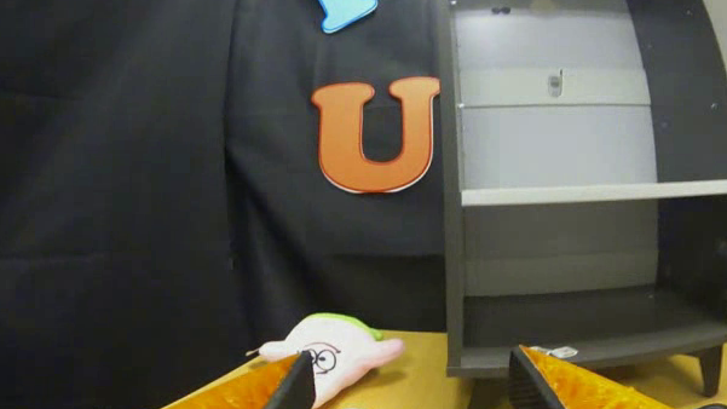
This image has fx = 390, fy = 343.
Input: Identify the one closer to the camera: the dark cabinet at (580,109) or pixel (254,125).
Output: the dark cabinet at (580,109)
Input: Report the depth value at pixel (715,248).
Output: about 32.4 cm
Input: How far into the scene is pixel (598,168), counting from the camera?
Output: about 54.3 cm
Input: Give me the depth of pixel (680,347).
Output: about 27.9 cm
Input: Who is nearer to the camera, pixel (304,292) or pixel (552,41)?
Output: pixel (552,41)
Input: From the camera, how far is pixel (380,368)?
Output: about 59.2 cm
